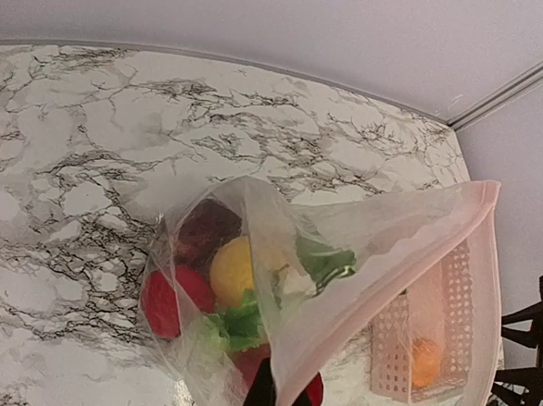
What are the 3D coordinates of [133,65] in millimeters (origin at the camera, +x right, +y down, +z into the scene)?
(-201, -202, 398)

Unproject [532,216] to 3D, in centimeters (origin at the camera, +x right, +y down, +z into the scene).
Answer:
(63.3, 3.1, 57.7)

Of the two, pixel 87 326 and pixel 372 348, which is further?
pixel 372 348

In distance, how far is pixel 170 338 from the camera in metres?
0.298

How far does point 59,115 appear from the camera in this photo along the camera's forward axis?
329mm

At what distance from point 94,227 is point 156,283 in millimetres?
96

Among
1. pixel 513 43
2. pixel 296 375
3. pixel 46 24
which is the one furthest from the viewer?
pixel 513 43

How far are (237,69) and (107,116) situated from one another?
8.81 inches

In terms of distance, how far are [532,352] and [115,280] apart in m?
0.906

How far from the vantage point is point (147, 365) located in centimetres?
28.7

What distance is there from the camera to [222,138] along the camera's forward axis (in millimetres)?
422

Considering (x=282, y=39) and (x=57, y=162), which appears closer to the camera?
(x=57, y=162)

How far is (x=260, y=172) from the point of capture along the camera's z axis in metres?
0.430

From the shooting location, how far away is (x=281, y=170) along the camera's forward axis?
1.465 feet

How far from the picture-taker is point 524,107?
1.922 feet

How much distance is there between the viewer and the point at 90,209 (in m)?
0.315

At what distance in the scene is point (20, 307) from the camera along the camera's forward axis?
246mm

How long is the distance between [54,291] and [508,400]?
1.660ft

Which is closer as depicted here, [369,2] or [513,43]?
[369,2]

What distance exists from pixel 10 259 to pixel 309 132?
0.454 m

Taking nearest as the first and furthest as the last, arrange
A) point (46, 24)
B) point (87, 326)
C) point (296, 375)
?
point (296, 375), point (87, 326), point (46, 24)

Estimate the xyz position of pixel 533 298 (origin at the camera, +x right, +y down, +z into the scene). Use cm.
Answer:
(63.9, 23.1, 55.4)

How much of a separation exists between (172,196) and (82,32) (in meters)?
0.311
